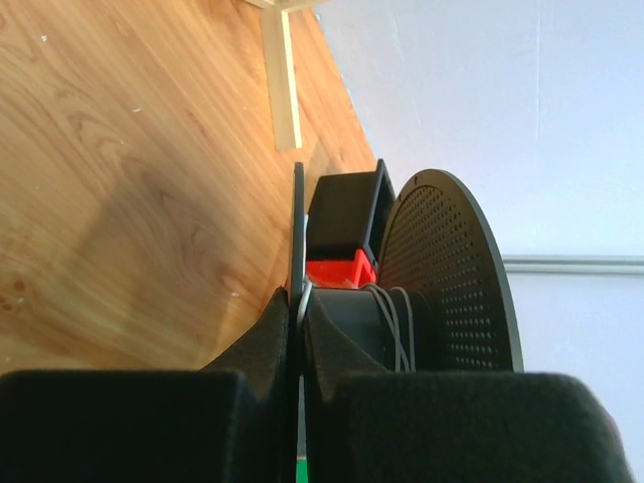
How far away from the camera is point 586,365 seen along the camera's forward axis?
765mm

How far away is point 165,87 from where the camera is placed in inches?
11.65

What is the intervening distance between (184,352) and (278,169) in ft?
0.67

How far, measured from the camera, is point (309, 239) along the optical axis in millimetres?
469

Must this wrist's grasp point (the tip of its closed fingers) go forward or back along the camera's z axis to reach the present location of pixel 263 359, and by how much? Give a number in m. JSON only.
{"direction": "back", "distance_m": 0.061}

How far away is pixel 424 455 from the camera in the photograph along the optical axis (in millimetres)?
31

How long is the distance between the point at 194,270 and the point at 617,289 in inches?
31.75

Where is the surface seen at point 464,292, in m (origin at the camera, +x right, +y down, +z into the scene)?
(0.053, 0.019, 0.166)

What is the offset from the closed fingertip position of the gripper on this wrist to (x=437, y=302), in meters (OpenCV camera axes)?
(0.057, 0.006, 0.039)

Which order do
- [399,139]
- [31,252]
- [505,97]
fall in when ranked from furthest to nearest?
[399,139], [505,97], [31,252]

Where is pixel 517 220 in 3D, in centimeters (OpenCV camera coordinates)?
(34.6, -3.7, 78.6)

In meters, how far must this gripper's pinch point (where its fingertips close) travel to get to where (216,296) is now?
0.21

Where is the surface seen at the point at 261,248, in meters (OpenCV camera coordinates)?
(-0.057, 0.006, 0.404)

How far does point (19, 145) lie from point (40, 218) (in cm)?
3.7

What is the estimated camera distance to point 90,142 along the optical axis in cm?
24.2

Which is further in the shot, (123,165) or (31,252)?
(123,165)

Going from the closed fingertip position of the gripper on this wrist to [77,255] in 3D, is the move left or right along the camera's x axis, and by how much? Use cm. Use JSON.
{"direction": "left", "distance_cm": 12.8}

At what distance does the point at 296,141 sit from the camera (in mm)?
423

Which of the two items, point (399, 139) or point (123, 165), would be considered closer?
point (123, 165)

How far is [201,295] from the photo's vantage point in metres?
0.33

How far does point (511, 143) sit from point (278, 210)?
15.34 inches

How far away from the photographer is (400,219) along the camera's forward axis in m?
0.23

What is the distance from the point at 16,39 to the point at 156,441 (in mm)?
250

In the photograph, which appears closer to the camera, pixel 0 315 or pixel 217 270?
pixel 0 315

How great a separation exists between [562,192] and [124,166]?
66.7 cm

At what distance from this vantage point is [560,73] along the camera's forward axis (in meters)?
0.53

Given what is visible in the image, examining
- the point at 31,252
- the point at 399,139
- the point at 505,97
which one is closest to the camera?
the point at 31,252
